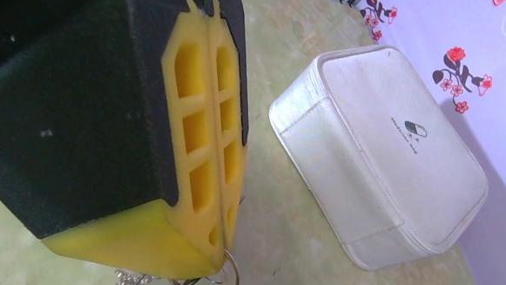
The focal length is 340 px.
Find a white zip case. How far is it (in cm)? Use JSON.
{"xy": [396, 181], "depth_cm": 36.3}
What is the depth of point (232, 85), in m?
0.09
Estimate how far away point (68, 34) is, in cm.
5.2
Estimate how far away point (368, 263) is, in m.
0.40
